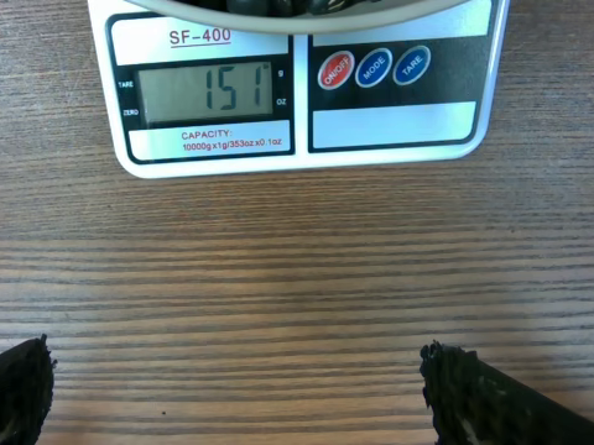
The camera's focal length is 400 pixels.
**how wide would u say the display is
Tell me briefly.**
About 1.9 cm, judging by the image.

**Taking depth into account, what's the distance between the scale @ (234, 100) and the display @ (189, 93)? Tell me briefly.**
1.7 cm

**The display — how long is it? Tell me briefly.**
My estimate is 5.0 cm.

